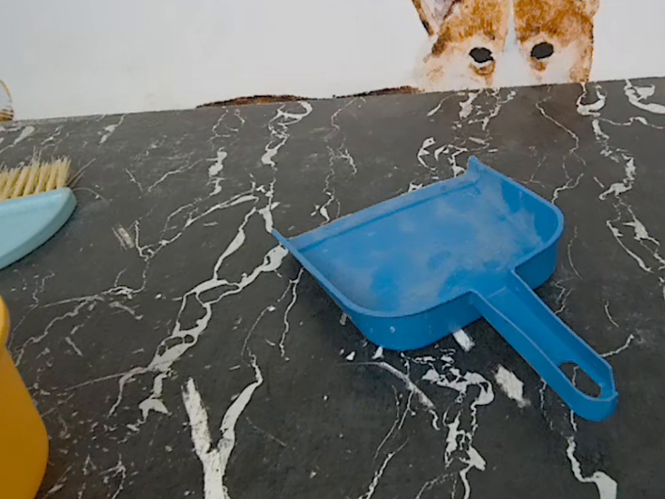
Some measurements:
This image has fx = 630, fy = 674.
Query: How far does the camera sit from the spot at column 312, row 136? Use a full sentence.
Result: From the lens, the spot at column 312, row 136 is about 45.9 cm away.
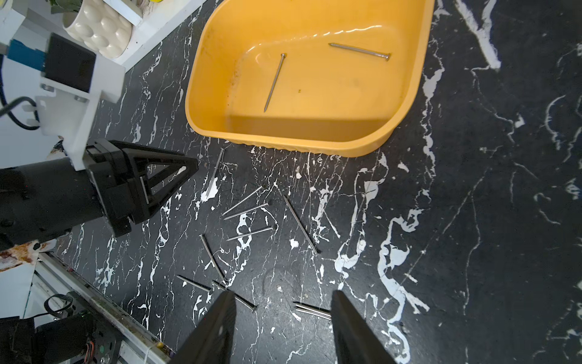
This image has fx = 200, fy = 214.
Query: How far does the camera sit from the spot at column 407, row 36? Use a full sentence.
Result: From the lens, the spot at column 407, row 36 is about 20.0 cm away.
